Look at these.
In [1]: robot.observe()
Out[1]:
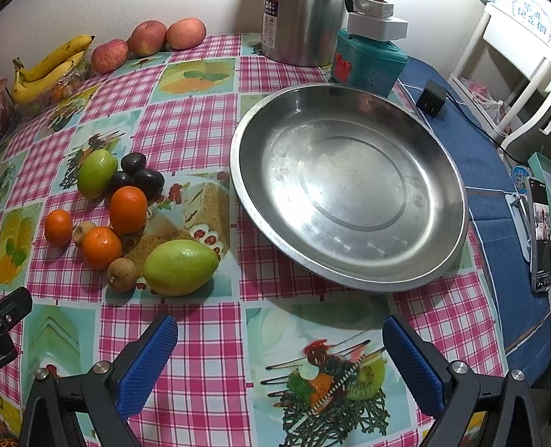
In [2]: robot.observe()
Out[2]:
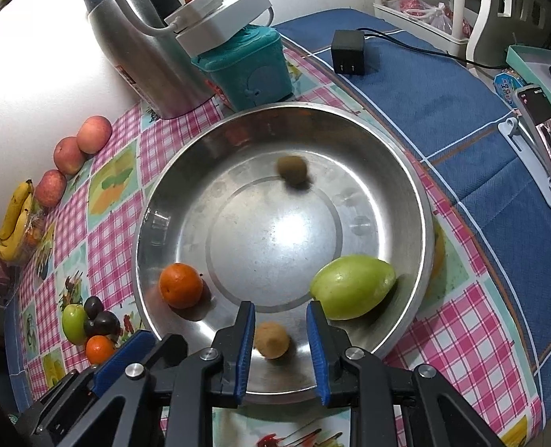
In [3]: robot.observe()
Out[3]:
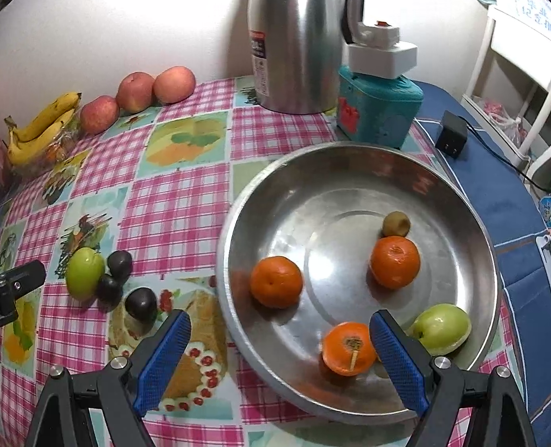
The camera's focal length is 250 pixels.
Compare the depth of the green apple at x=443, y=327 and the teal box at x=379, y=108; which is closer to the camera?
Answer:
the green apple
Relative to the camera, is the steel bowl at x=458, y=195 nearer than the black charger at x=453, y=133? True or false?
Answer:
true
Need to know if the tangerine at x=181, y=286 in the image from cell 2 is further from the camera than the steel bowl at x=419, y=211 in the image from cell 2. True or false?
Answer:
true
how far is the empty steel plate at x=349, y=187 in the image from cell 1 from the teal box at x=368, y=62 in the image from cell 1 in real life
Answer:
about 16.8 centimetres
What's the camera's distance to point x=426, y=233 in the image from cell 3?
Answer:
about 19.9 centimetres
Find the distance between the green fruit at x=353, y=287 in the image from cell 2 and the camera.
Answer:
about 12.7 centimetres
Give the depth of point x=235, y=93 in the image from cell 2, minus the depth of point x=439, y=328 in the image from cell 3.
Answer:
9.2 centimetres
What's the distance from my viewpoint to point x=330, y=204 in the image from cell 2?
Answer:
about 18.7 centimetres
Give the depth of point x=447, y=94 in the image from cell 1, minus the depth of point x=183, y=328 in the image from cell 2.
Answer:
16.2 centimetres
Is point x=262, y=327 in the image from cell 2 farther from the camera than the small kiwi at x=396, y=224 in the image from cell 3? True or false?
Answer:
false
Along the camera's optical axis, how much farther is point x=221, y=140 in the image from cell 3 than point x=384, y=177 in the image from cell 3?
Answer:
about 5.8 centimetres
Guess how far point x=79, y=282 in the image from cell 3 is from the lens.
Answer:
about 15.8 centimetres
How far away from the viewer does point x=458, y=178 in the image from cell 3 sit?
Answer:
about 23.9 centimetres
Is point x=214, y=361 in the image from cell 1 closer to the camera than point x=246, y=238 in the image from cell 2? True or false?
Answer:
true
